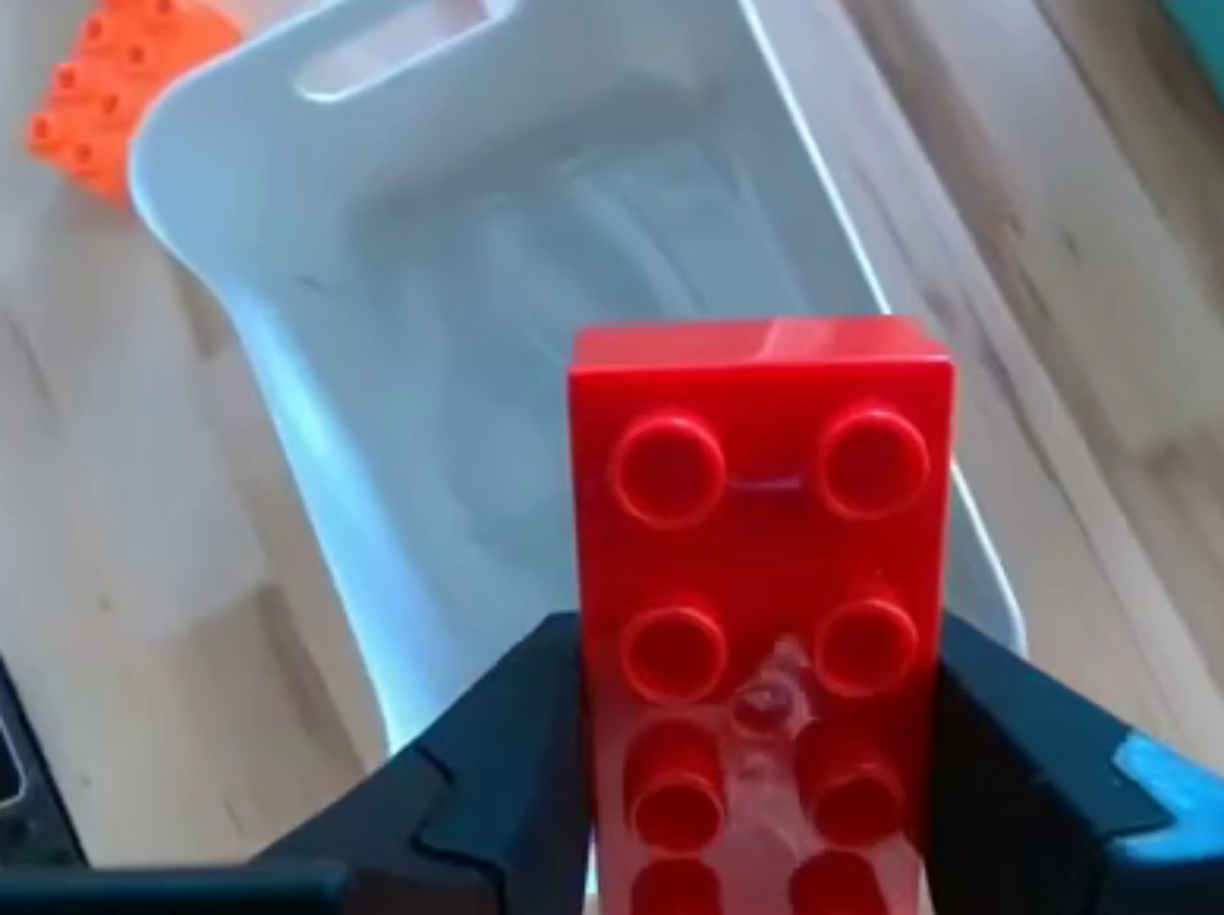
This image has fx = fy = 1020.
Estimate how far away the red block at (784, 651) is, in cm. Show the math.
Real size ≈ 3.0 cm
Endpoints: (585, 660), (934, 646)
Size in pixels = √((934 - 585)² + (660 - 646)²) = 349 px
Distance from the camera = focal length · real size / size in pixels = 1020 · 3.0 / 349 = 8.8 cm
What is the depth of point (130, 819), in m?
0.308
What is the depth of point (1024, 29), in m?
0.272
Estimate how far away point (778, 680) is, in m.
0.090
